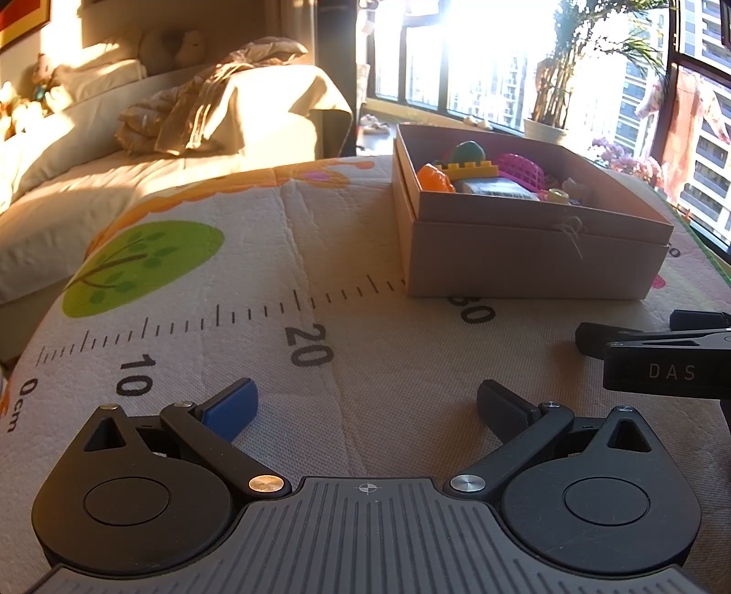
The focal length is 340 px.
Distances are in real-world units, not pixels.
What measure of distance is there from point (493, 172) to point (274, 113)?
2.324 ft

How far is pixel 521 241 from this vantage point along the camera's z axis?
0.599ft

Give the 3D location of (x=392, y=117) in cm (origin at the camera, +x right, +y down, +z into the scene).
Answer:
(27.6, -190.6, 318.6)

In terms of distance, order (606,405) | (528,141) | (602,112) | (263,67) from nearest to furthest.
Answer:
(606,405), (528,141), (263,67), (602,112)

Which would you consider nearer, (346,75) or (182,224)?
(182,224)

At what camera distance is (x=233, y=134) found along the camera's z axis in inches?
29.65

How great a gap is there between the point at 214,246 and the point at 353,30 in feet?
4.61

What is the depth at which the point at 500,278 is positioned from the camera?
0.655 feet

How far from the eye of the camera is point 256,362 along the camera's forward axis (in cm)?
17.1

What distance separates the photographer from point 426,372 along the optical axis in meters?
0.17

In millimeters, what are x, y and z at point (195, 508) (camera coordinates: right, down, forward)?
(-31, 38, 48)

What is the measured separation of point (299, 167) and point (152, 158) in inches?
28.02

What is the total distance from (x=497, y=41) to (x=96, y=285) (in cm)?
306.6

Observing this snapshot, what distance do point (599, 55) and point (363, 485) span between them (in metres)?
2.34

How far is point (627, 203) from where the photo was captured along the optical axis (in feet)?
0.75

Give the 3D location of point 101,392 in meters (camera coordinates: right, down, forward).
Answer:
(-0.148, 0.051, 0.143)

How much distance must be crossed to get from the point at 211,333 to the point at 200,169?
2.442 ft

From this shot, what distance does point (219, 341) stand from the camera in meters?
0.18

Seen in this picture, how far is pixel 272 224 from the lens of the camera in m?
0.29

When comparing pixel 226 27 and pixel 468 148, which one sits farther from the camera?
pixel 226 27

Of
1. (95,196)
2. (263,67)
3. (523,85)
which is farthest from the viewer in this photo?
(523,85)

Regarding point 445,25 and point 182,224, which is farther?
point 445,25

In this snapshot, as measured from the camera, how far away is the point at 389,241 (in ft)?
0.87
